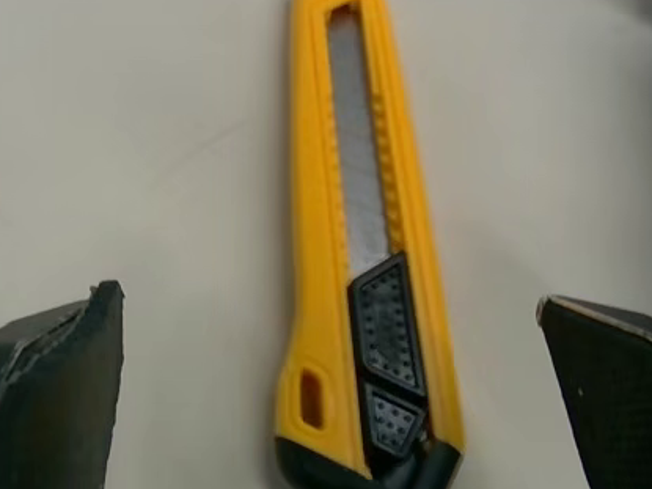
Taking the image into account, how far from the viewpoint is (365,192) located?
12.3 cm

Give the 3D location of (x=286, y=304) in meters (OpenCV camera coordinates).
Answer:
(-0.008, 0.011, 0.117)

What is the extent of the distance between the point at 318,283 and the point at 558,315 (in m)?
0.041

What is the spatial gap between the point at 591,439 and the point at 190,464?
6.3 centimetres

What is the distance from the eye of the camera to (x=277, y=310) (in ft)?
0.382

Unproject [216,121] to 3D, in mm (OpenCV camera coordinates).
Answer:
(-24, -27, 136)

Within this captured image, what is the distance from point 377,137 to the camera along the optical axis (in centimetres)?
13.0

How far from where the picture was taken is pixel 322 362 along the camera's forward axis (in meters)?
0.106

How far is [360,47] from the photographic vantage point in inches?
5.51

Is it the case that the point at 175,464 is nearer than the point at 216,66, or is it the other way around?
the point at 175,464

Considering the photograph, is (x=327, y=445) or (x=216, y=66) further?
(x=216, y=66)

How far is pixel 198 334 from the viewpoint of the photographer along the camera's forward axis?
113 mm

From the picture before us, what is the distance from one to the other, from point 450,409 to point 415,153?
0.172 ft

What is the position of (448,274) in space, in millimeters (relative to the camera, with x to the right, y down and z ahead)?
(24, 6, 123)

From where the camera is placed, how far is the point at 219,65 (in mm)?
143

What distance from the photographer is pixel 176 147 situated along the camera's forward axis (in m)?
0.133

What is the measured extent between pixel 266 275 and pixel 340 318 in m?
0.019

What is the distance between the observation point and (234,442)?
105mm

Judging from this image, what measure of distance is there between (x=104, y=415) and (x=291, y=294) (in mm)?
44

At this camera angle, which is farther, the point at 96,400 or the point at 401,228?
the point at 401,228
